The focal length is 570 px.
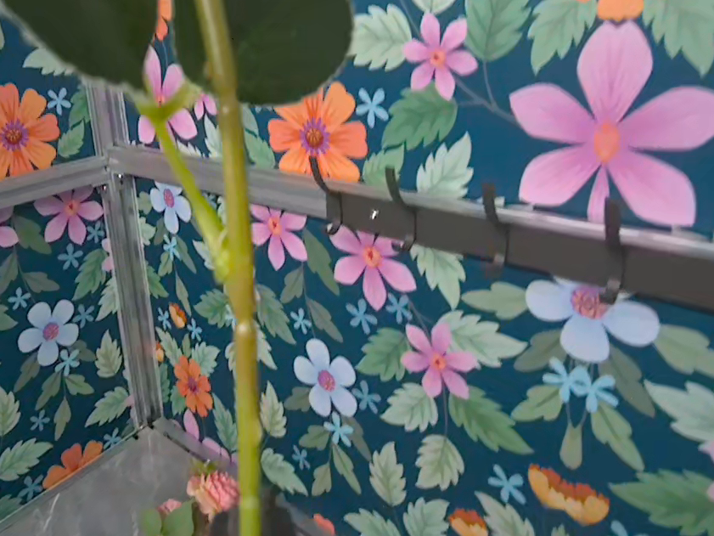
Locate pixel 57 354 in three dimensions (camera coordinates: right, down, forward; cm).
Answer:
(-43.4, 11.9, 77.1)

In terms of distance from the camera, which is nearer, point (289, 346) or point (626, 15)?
point (626, 15)

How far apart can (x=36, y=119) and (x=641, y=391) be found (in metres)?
0.698

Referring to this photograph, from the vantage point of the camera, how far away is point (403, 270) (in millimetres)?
563

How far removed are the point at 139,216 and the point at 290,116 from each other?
33.8cm

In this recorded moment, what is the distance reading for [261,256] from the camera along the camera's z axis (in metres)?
0.663

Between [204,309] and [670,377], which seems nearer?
[670,377]

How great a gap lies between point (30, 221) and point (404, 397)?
0.516m

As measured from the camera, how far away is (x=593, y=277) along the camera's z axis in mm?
428

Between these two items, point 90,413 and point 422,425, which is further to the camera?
point 90,413

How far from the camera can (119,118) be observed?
730 mm

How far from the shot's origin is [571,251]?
429mm

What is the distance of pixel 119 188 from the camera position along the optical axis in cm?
76.5

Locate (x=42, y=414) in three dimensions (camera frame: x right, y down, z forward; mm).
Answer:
(-455, 199, 771)

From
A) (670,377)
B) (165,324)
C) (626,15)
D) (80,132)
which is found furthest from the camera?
(165,324)

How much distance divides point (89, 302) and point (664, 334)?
0.697 meters

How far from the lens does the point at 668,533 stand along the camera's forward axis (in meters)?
0.508

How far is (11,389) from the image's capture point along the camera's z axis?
2.372 feet

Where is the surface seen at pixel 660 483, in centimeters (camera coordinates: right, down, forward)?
(21.9, 14.9, 50.0)

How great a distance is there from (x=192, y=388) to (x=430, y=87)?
0.562 metres

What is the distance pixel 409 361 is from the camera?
0.596 metres

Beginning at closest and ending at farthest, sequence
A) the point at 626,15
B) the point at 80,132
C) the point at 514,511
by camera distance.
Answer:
the point at 626,15
the point at 514,511
the point at 80,132

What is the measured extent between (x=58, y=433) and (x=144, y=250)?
0.288 m
